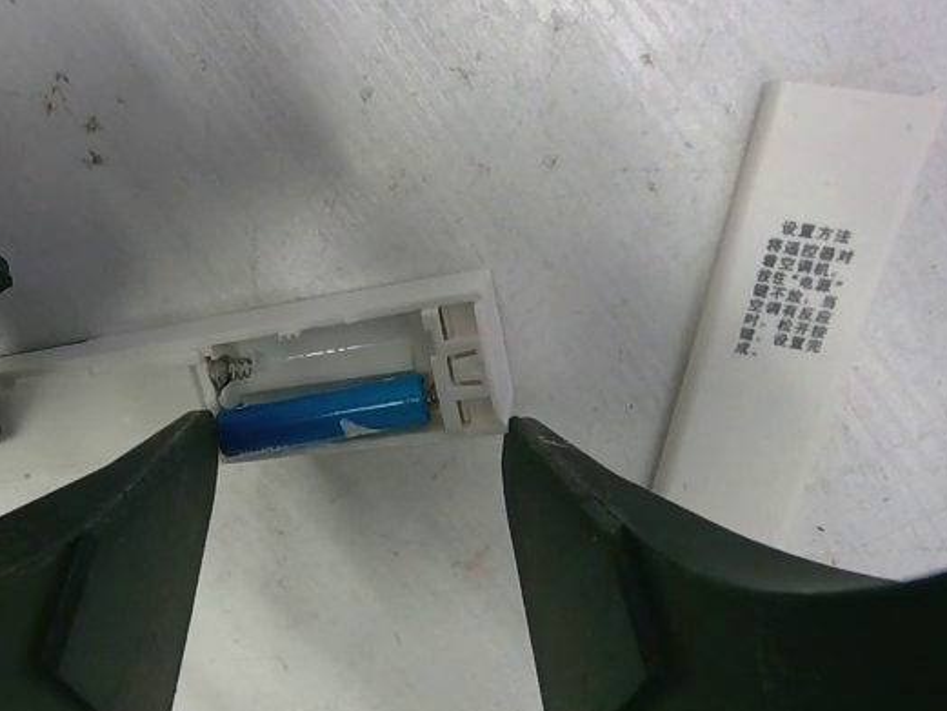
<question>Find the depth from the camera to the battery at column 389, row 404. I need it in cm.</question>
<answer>14.1 centimeters</answer>
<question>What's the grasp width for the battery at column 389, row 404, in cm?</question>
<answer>1.0 centimeters</answer>
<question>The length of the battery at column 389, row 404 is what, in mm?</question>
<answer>43 millimeters</answer>
